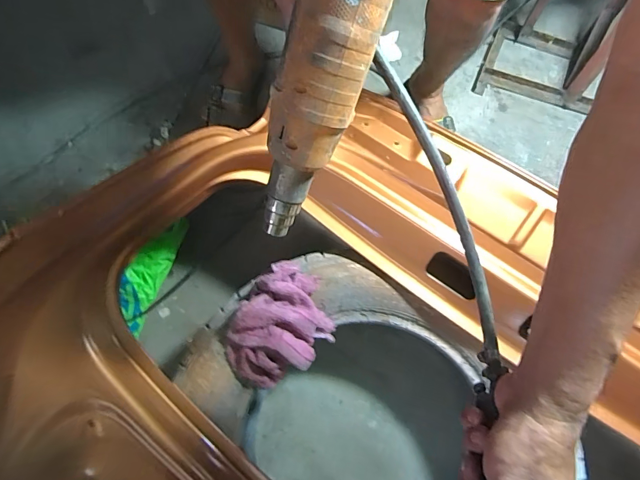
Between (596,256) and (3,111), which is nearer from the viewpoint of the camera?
(596,256)

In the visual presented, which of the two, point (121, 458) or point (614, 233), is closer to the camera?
point (614, 233)

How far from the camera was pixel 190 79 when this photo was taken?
2.882 feet

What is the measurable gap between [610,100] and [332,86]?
7.34 inches

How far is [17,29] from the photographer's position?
130.0 centimetres

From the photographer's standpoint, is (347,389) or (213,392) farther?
(347,389)

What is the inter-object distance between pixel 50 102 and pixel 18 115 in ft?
0.45

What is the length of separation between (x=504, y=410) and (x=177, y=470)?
1.319 ft

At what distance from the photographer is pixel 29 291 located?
509 mm

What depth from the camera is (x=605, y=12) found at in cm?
81.2

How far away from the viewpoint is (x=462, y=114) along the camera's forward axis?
926mm

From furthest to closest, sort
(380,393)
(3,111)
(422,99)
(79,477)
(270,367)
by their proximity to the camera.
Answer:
(3,111), (422,99), (380,393), (270,367), (79,477)

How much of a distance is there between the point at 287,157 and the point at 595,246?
23.7 centimetres

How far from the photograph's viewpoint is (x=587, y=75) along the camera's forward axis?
84.0 centimetres

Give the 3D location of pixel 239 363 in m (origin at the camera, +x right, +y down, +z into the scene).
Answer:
(-0.115, 0.178, 0.568)

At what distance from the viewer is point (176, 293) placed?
2.676 feet

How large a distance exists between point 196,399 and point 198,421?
0.109 feet

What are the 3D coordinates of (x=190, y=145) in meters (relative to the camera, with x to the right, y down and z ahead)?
(-0.191, -0.140, 0.588)

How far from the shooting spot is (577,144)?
0.884ft

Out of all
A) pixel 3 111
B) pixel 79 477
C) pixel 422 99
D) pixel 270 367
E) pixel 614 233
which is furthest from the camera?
pixel 3 111

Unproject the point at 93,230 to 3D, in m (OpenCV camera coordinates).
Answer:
(-0.297, -0.012, 0.529)

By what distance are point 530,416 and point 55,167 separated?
101.5 cm

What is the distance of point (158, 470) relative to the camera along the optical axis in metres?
0.48
